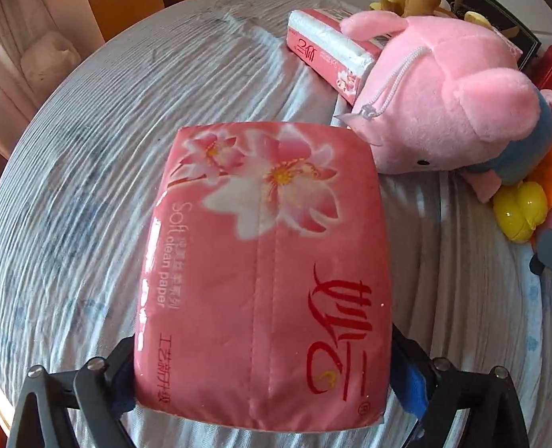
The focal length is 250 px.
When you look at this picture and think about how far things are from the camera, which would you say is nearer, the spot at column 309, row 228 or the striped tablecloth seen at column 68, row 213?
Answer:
The spot at column 309, row 228
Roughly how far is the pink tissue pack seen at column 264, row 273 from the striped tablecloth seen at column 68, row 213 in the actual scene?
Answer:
15.1 cm
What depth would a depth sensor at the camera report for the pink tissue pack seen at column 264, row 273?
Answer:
7.9 cm
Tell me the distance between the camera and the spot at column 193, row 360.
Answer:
6.7 cm
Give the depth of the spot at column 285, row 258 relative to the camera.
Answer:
8.1 cm
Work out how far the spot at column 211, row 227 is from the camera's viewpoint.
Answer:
8.4 cm
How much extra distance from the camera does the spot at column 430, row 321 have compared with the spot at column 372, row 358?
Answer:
4.6 cm
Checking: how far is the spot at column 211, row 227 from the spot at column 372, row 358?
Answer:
7.2 cm
